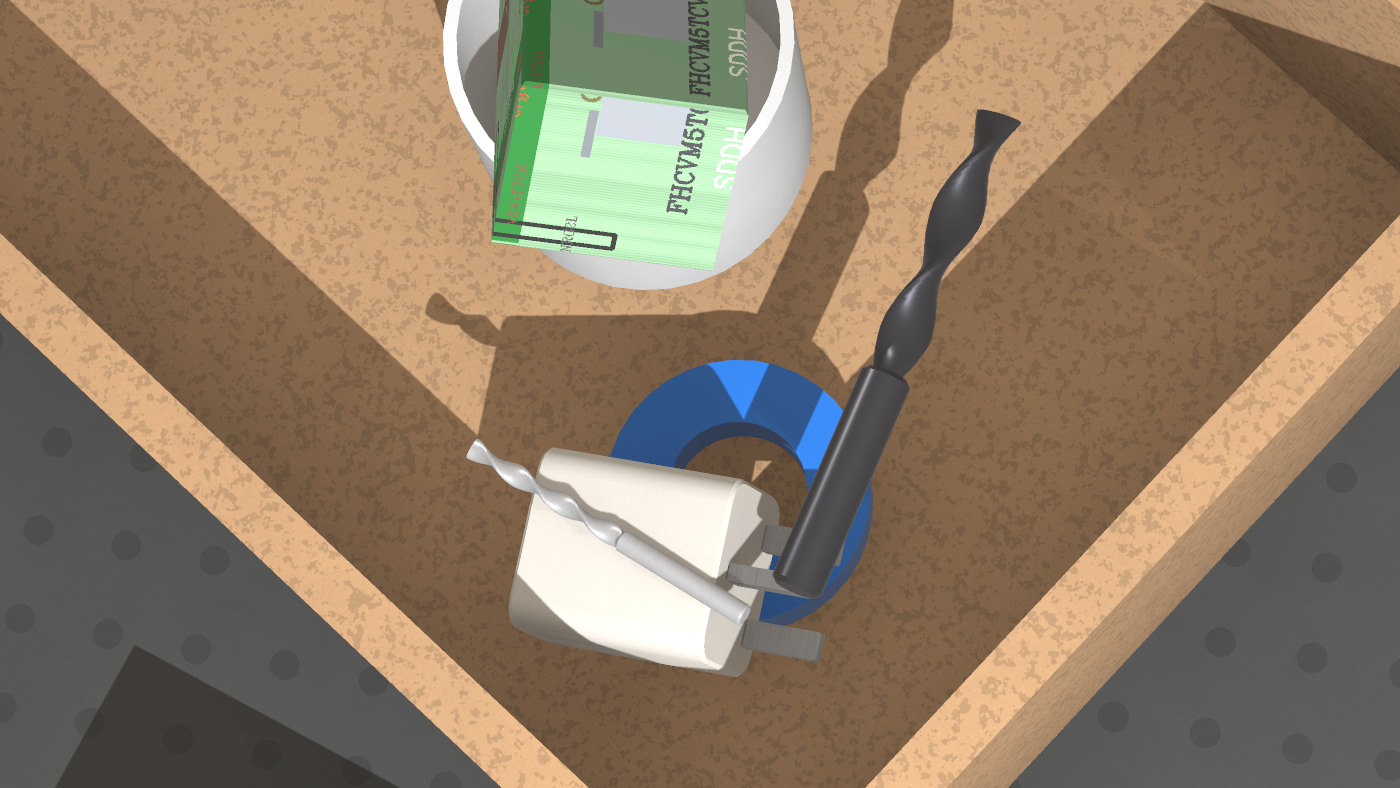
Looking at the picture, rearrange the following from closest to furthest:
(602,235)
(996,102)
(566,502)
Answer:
1. (602,235)
2. (566,502)
3. (996,102)

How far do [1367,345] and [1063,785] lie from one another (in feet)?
0.48

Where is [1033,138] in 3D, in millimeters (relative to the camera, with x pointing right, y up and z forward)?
(78, 60, 1135)

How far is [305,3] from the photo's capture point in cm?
115.4

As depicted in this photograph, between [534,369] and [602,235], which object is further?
[534,369]

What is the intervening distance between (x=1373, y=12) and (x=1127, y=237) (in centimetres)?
11.6

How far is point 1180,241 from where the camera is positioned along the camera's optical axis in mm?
1128

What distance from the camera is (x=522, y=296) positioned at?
3.730 feet

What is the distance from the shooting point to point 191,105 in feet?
3.78

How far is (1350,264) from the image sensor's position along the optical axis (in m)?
1.12

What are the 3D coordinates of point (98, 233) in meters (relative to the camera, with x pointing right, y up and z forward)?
(-0.143, 0.038, 1.147)

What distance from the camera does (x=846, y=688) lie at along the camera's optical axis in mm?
1114

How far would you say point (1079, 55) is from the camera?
1.14 meters

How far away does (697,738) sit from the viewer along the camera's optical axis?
43.89 inches

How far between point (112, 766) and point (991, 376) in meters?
0.22

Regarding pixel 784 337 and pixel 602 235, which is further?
pixel 784 337

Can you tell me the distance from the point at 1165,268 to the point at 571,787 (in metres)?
0.22
